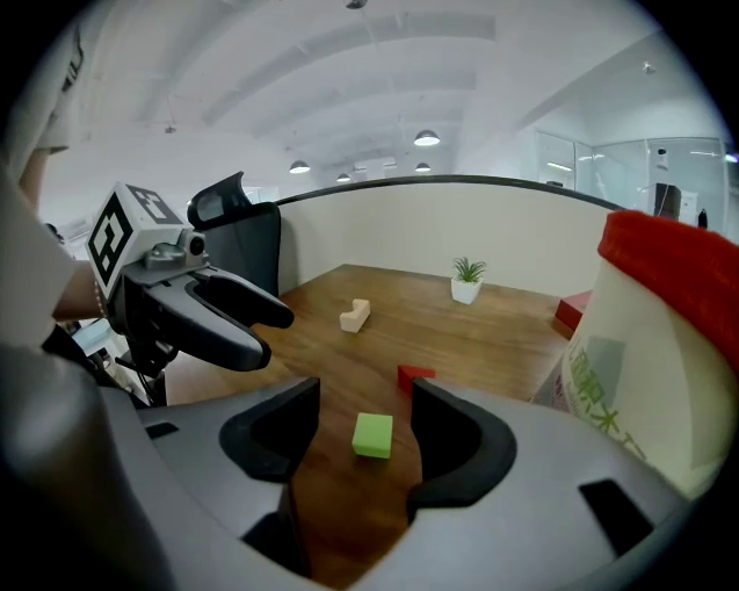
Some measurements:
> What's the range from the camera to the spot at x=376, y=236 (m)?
0.558 metres
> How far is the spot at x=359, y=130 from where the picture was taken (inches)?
135.9 inches
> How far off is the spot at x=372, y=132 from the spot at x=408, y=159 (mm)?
1234 millimetres
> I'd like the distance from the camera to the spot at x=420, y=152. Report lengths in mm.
3929 millimetres
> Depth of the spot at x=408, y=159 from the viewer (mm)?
4126 millimetres
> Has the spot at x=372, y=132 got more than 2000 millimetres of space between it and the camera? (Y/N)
Y
